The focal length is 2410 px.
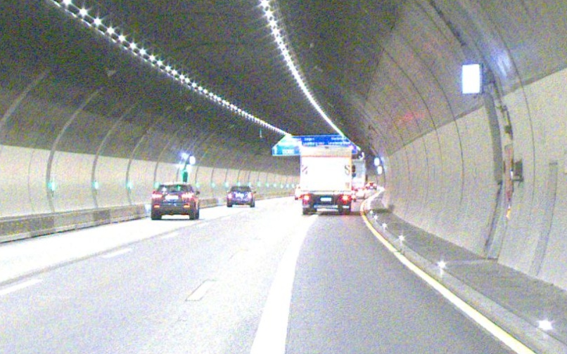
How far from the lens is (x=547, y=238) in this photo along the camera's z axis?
38.7 m

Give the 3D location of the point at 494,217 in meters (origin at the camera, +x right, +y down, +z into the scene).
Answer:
(4.69, 0.90, 53.40)

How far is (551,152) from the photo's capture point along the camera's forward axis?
131 ft

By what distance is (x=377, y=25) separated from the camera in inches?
2764

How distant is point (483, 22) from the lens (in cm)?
4394

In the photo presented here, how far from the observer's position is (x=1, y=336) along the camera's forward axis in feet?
76.4

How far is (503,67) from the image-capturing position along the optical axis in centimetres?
4379

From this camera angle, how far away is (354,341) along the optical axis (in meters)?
23.5

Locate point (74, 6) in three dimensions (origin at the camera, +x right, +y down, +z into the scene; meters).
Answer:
(-6.91, -5.59, 79.71)

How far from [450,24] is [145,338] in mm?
27787

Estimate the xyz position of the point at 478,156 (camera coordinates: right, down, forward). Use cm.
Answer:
(497, -51, 6146)

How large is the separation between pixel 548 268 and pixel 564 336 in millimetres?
14095

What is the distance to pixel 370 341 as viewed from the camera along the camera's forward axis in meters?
23.6

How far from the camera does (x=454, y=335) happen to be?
81.1ft
